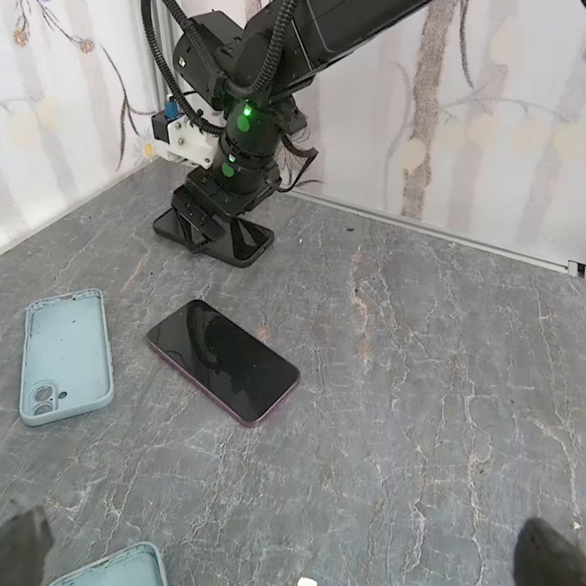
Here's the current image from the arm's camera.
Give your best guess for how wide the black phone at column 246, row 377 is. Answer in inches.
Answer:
Around 3in.
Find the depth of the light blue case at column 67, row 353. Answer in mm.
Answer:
Around 448mm.
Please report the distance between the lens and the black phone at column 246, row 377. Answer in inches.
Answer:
Around 17in.
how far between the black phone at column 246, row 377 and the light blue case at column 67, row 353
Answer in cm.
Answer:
Around 17cm.
